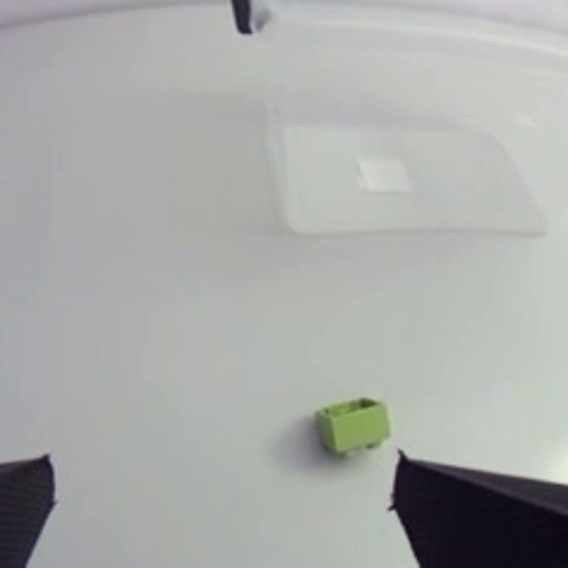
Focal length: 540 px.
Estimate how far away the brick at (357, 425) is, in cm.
28.5
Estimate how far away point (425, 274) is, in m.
0.37
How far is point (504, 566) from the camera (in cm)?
6.6
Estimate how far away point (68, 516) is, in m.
0.28
